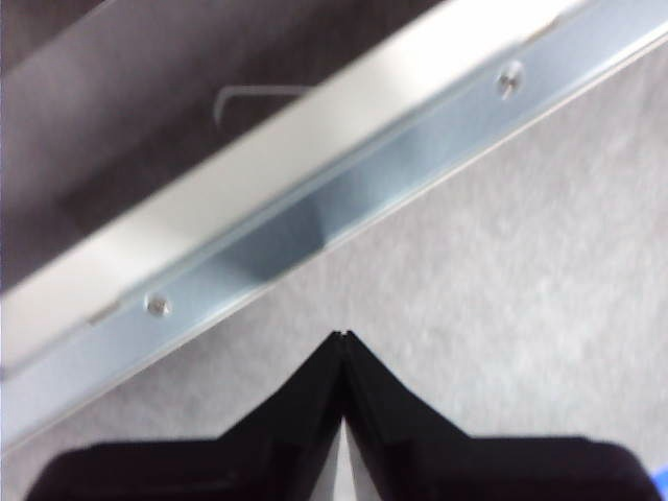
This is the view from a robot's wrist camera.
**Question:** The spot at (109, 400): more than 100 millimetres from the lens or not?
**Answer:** Yes

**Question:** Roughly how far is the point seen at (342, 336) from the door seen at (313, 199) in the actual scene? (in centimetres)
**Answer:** ~4.1 centimetres

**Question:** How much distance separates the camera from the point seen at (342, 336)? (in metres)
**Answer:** ~0.127 metres

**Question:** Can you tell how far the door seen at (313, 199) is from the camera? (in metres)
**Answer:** ~0.139 metres

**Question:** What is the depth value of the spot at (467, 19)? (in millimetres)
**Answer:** ~133 millimetres

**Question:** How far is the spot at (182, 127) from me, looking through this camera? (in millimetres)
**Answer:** ~177 millimetres

